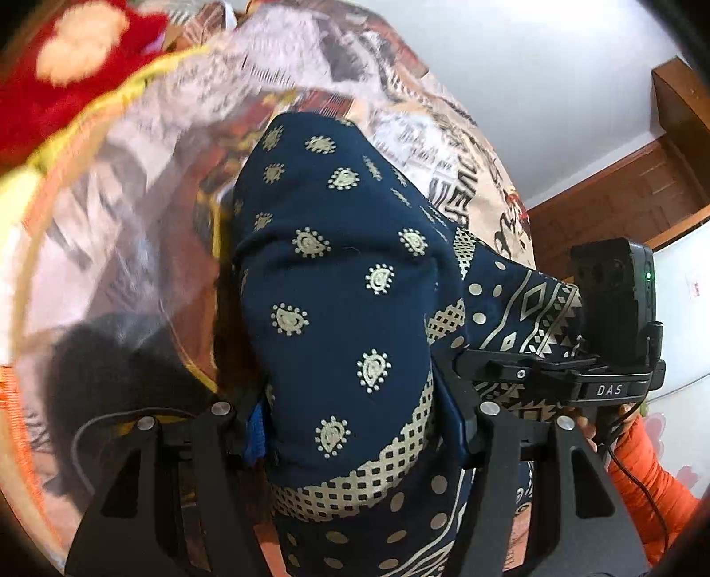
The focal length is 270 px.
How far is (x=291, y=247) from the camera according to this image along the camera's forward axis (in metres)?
0.087

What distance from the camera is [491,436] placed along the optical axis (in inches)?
2.42

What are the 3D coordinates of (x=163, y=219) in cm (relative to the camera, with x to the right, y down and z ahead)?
(-8.6, -3.0, 9.8)

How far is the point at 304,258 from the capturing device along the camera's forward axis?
8.7 centimetres

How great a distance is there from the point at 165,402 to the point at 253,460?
2.13 inches

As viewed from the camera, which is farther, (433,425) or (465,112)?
(465,112)

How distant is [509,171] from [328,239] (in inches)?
88.16

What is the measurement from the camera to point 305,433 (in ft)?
0.240

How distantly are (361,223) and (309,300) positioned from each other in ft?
0.101

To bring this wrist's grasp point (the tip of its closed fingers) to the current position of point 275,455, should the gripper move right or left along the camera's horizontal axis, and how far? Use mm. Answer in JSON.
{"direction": "left", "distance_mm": 26}

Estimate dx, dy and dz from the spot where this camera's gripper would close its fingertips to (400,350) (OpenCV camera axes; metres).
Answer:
(0.014, -0.015, -0.048)

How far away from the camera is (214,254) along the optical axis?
120 millimetres

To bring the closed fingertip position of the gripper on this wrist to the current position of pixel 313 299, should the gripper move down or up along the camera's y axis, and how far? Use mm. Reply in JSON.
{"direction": "up", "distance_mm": 31}

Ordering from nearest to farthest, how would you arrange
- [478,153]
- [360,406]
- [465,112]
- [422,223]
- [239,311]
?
[360,406] < [422,223] < [239,311] < [478,153] < [465,112]

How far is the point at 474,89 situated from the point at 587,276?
1.562 m

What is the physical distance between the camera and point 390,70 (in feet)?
1.303

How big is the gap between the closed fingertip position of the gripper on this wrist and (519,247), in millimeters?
440

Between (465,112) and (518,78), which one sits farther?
(518,78)

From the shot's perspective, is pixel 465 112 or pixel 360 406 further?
pixel 465 112

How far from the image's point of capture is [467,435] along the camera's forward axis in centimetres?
6.7

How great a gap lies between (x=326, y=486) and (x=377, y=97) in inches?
18.90

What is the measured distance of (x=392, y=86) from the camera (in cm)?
40.9

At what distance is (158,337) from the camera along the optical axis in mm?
90

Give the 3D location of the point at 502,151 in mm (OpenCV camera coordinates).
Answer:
(1048, -968, 1574)

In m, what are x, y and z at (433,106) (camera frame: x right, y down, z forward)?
(0.166, -0.385, 0.474)

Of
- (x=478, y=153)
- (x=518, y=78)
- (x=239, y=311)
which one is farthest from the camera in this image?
(x=518, y=78)

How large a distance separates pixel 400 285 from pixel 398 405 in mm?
39
